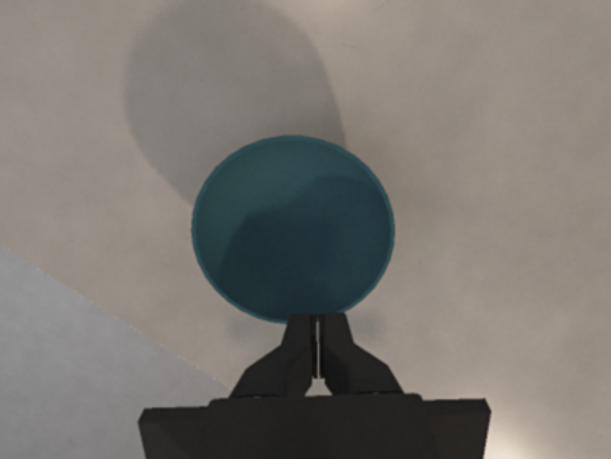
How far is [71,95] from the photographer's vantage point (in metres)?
0.285

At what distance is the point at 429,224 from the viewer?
31.3cm

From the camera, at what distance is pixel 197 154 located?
0.297 m

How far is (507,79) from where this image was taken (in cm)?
27.3

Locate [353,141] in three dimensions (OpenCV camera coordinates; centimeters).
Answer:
(3.6, -6.4, 29.1)

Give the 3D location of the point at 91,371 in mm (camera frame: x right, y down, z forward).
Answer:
(-614, 407, 1237)

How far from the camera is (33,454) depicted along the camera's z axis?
1352 millimetres

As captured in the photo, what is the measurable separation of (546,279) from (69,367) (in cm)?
130.7

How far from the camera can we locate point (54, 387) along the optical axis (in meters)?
1.259

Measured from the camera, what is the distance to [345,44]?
0.268m

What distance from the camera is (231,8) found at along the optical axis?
0.263m

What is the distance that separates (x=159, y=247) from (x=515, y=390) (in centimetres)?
33.9
